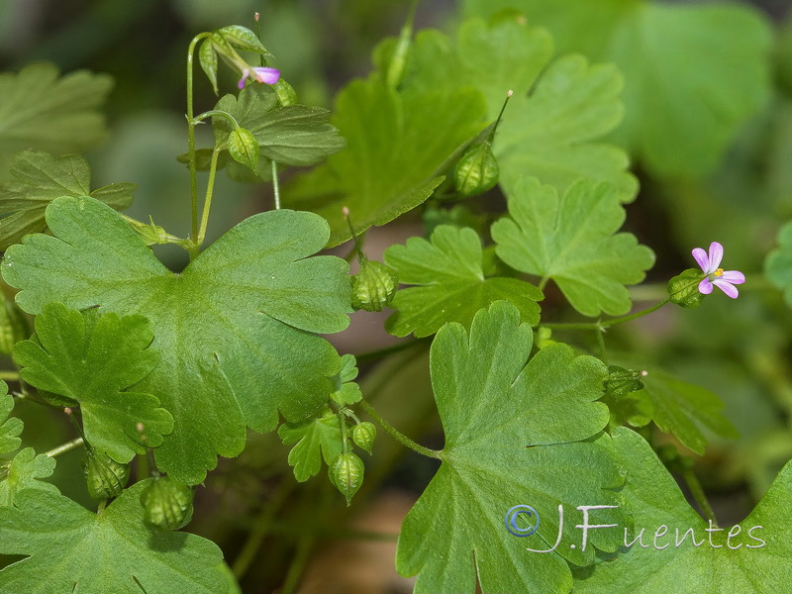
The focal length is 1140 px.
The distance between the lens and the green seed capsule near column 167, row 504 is 5.4 in.
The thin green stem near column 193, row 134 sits 5.8 in from the camera.
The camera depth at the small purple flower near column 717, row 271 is 5.8 in.
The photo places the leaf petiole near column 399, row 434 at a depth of 5.8 in.
